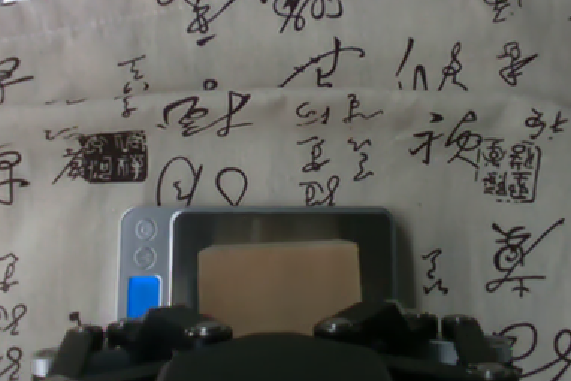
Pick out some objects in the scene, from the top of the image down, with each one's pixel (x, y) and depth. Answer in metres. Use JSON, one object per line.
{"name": "silver digital scale", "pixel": [160, 248], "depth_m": 0.298}
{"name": "brown cardboard box", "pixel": [290, 286], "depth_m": 0.237}

